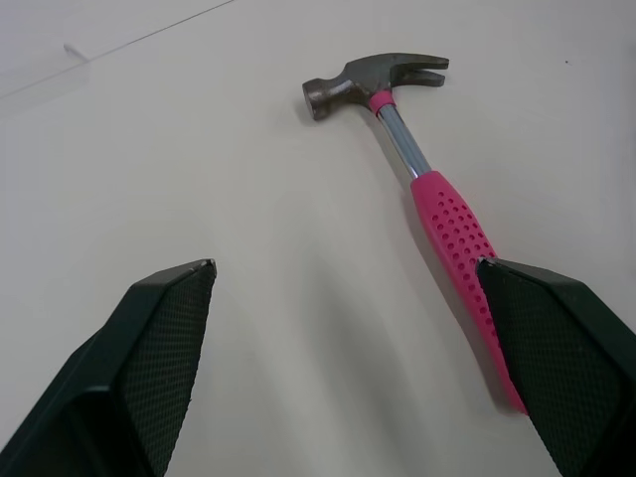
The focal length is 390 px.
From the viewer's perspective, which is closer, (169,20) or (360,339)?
(360,339)

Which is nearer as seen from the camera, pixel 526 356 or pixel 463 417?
pixel 526 356

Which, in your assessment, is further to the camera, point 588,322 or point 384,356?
point 384,356

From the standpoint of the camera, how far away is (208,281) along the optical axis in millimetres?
97

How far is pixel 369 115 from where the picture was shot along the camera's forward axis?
8.03 inches

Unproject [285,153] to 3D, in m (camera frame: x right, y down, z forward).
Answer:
(-0.014, -0.043, 0.200)

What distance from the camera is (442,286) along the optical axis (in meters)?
0.16

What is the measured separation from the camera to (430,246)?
17.3 cm

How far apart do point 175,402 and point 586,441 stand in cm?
7.1

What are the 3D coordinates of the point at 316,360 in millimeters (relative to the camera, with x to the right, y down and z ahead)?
(1, 49, 157)

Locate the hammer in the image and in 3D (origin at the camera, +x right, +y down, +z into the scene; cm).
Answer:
[437, 215], at (5.2, -1.0, 16.3)

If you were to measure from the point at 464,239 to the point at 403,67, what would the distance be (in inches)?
3.81

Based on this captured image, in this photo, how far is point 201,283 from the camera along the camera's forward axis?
0.300ft

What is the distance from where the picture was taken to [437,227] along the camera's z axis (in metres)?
0.16

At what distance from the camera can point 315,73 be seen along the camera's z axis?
0.714ft

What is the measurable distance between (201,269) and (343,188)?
0.363 feet

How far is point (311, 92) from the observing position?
0.20m

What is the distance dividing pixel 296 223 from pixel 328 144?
0.05m
